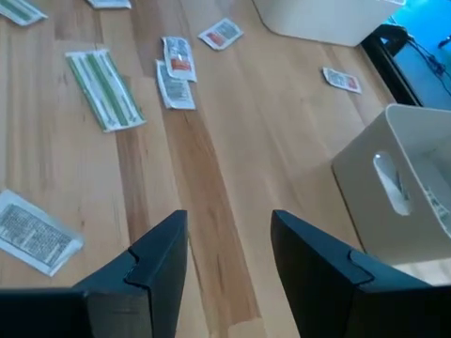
Question: Toward the white packet, does the green strip need to move up or down in the image?
Answer: down

Question: To withdraw sideways from the white packet, should the gripper move to the left or to the right?
Answer: right

Question: left or right: which way does the green strip go to reach the white packet?
Answer: left

Question: Would the gripper's fingertips pass the green strip on a forward move of 310 millimetres? (Y/N)
Answer: Y

